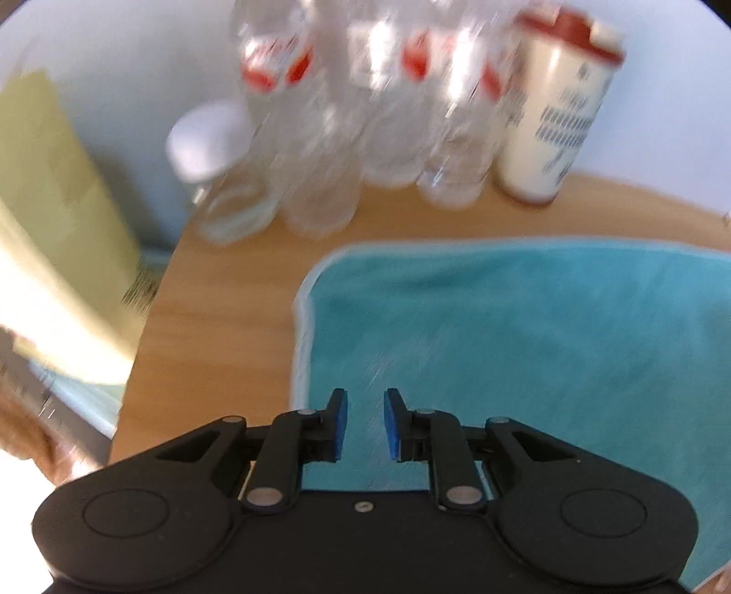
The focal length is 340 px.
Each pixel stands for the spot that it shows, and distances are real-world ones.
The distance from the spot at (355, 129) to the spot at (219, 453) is 22 centimeters.
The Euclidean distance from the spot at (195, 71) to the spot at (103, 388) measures 36 centimeters.
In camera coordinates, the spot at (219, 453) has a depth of 7 centimeters.
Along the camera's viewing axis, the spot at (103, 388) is 30 centimeters out.
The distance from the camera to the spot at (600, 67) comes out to 15 centimeters.
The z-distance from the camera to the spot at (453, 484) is 6 centimeters.
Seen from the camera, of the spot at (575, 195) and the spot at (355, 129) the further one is the spot at (575, 195).
